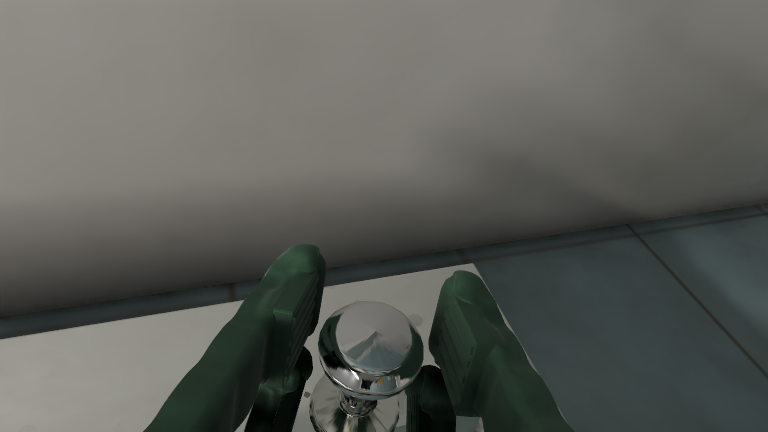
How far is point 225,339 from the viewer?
119mm

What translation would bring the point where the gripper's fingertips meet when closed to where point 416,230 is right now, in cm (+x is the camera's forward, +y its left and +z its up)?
(24.0, -2.9, 1.8)

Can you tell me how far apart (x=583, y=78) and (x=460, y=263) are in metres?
0.180

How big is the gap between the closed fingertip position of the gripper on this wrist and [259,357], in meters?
0.059

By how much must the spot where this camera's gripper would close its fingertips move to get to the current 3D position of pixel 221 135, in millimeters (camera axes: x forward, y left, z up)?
(118, 93, 77)

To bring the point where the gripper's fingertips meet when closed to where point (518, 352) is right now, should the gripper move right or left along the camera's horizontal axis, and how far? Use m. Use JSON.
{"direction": "right", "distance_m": 0.039}

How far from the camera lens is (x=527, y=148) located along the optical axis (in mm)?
389

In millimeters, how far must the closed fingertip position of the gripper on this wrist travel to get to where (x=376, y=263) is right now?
250

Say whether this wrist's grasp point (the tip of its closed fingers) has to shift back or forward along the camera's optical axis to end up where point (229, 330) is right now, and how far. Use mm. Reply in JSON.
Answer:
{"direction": "back", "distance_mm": 52}

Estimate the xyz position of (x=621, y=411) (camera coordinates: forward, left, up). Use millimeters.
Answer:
(360, -171, -141)

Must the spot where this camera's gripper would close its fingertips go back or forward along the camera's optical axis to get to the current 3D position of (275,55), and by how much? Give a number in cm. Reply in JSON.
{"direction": "forward", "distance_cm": 9.5}

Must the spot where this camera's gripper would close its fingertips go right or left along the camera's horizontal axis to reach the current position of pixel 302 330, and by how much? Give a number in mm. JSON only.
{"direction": "left", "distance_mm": 23}

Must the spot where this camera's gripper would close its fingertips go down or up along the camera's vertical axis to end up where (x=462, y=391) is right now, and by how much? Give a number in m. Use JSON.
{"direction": "down", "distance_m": 0.020}

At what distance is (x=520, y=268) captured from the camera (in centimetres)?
44.8

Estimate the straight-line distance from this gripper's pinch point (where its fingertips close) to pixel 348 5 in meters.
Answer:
0.168

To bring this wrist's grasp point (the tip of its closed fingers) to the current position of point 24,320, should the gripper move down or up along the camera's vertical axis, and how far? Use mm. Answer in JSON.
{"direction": "down", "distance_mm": 40}

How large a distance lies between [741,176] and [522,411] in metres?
0.551

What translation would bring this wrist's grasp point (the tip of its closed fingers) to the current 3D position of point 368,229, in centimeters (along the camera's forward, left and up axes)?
(21.9, 1.0, 1.9)

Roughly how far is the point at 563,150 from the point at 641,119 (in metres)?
0.071

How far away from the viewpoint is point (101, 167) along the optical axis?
0.281 m
